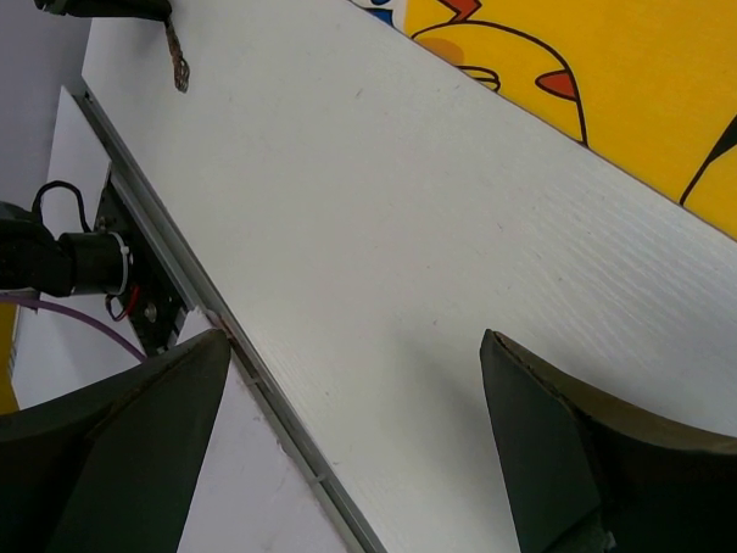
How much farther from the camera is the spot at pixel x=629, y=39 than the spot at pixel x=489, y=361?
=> 5.0 centimeters.
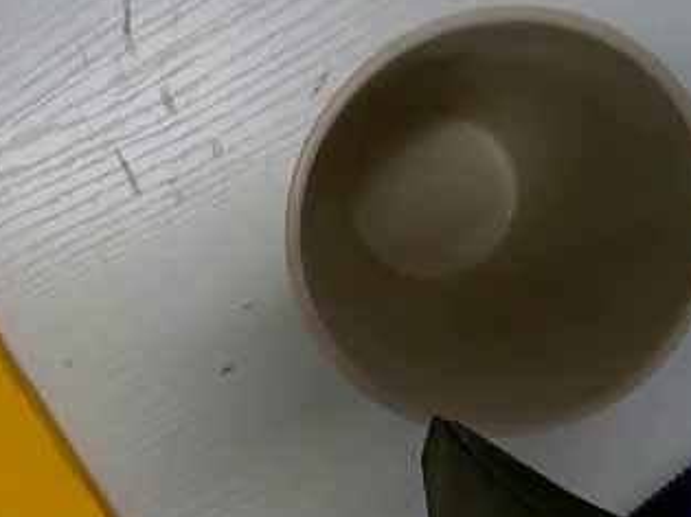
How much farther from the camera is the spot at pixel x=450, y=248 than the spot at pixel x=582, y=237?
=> 3.7 centimeters.
